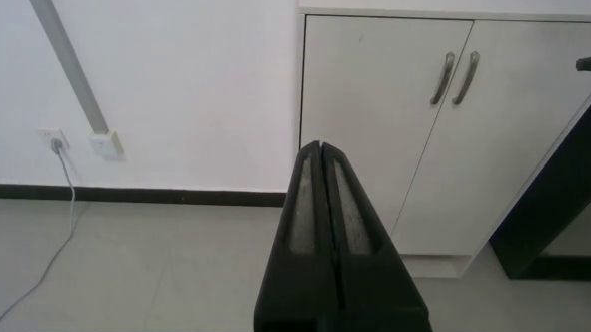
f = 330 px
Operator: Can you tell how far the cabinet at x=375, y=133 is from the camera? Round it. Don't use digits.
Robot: Fifty-seven centimetres.
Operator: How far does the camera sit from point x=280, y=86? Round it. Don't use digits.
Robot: Seventy-nine centimetres.
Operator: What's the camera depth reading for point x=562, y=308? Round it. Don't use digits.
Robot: Ninety centimetres.
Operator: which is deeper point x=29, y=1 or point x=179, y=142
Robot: Point x=179, y=142.
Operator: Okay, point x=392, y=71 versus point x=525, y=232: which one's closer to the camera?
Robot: Point x=392, y=71.
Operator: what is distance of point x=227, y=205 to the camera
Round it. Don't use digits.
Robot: One hundred seven centimetres.
